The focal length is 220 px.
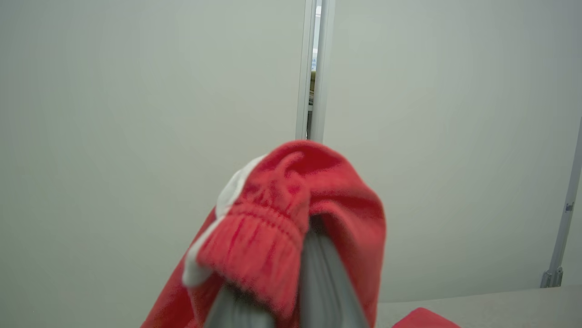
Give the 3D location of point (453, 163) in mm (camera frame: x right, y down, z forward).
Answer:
(536, 2, 707)

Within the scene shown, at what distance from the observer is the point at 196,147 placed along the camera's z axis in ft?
1.842

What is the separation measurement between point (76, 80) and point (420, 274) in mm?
1134

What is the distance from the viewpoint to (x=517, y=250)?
0.828m

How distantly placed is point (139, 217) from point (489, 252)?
117.7cm

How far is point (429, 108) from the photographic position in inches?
26.01

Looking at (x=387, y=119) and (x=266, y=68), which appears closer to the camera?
(x=266, y=68)

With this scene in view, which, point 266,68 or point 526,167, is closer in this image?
point 266,68

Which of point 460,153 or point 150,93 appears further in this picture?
point 460,153

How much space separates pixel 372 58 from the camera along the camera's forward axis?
60.6 cm

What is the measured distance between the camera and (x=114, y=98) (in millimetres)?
510

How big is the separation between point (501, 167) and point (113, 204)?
1.202 metres

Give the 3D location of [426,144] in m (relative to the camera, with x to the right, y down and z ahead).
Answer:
(0.427, -0.055, 0.678)

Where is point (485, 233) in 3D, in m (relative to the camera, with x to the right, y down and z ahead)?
(0.719, 0.260, 0.780)

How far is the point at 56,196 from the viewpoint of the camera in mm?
514

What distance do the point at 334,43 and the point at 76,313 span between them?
3.271ft

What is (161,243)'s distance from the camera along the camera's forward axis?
0.579 m

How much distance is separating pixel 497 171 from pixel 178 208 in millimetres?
1033

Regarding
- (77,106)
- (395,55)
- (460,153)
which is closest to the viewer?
(77,106)

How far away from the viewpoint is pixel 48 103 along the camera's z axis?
1.588 feet

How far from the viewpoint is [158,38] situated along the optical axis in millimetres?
510

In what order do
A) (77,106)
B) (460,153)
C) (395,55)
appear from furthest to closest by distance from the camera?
1. (460,153)
2. (395,55)
3. (77,106)

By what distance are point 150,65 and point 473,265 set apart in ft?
3.982
